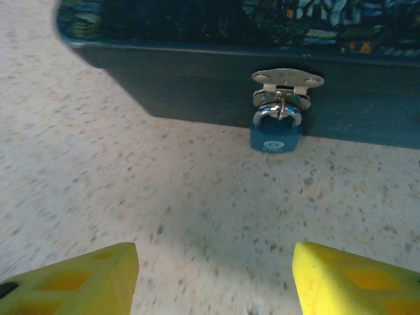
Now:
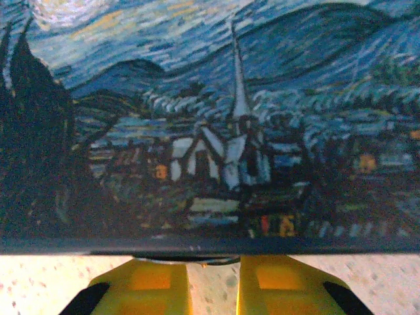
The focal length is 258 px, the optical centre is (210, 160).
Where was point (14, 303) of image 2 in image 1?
[130, 168]
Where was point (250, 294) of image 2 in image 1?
on the gripper
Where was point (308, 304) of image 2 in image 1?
on the gripper
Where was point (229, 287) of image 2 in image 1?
[306, 185]
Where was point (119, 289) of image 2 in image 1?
on the gripper
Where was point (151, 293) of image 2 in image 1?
on the gripper
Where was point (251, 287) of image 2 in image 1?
on the gripper
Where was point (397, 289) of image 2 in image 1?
out of view
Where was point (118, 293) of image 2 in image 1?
on the gripper
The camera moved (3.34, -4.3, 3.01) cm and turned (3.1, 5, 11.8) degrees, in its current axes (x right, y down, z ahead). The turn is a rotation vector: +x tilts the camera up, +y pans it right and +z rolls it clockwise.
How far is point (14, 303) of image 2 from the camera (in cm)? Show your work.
In image 1: (130, 168)
Lens distortion: small
With the camera's turn undone = (130, 168) rotated by (-3.1, -5, -11.8) degrees = (109, 202)
Shift in y = 202 - 303 = -101 px
Pixels from centre = 202 - 160 = 42 px
Depth = (focal length · move down - pixels from centre · move ahead) / shift = (258 · (-4.3) - 42 · 3.01) / (-101) = (-1109.4 - 126.42) / (-101) = -1235.82 / (-101) = 12.2 cm
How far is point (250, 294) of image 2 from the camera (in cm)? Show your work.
In image 1: it moves with the camera, so can't triangulate
Depth by eye ≈ 5.9 cm
